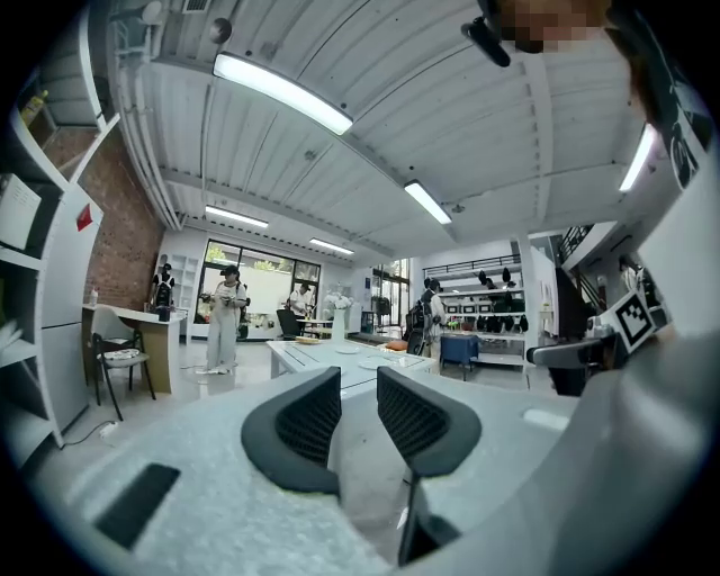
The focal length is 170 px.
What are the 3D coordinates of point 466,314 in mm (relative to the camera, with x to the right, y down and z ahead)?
(2018, 600, 2869)

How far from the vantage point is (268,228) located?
151.91 inches

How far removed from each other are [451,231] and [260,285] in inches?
201.40

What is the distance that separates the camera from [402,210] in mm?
2963

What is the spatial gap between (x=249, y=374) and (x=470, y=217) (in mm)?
4667

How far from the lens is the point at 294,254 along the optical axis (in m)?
5.091

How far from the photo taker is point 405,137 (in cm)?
152.6

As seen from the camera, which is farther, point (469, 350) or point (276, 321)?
point (276, 321)

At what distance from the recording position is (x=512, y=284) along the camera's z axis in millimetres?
2507

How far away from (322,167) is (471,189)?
2.259 m

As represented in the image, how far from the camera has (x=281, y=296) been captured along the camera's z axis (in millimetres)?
4772

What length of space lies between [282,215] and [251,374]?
2.751 metres

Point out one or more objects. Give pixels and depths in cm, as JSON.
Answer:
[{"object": "distant table", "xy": [327, 358], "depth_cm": 75.0}]

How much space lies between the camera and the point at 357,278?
589.1cm

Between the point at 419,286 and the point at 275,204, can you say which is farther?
the point at 419,286

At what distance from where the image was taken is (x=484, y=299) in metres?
2.931

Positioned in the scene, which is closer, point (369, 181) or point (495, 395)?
point (495, 395)

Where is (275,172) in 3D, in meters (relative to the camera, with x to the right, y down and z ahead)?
(-1.245, -1.628, 2.094)
